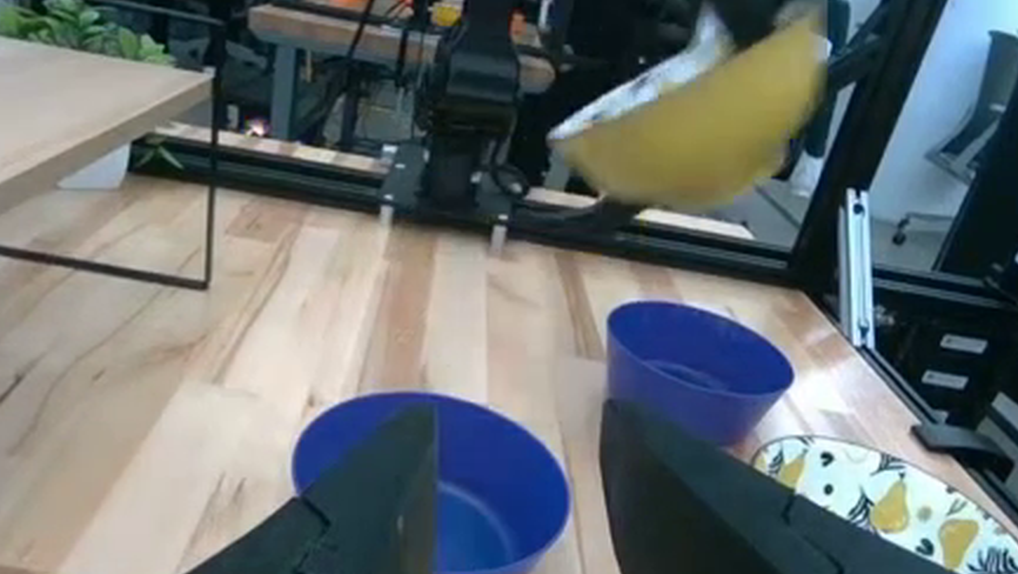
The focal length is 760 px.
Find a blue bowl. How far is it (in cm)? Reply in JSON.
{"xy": [694, 389], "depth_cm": 45.7}
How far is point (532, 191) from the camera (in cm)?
85.6
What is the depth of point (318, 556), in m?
0.06
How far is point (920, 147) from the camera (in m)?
3.56
